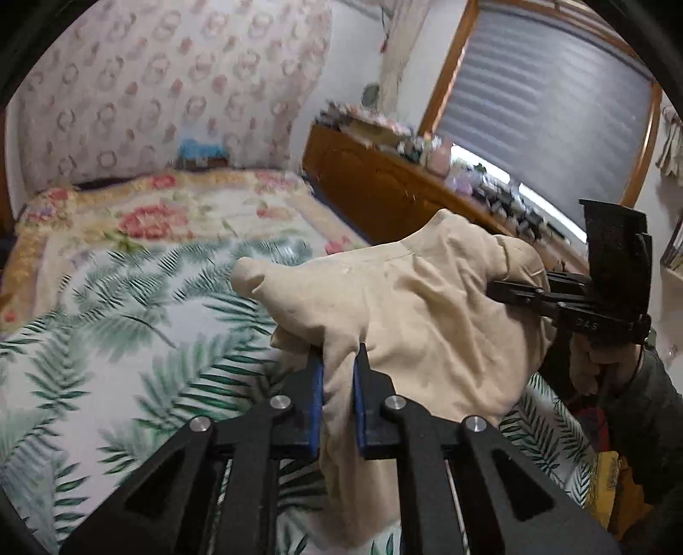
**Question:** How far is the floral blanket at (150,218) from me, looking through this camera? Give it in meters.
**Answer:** 0.710

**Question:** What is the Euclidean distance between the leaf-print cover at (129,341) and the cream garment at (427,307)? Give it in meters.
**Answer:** 0.250

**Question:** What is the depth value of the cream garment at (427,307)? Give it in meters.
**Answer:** 0.195

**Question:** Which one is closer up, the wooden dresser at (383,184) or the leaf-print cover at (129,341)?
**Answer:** leaf-print cover

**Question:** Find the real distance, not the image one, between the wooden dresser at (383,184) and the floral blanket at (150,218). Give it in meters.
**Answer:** 1.268

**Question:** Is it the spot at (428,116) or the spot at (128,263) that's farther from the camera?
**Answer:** spot at (428,116)

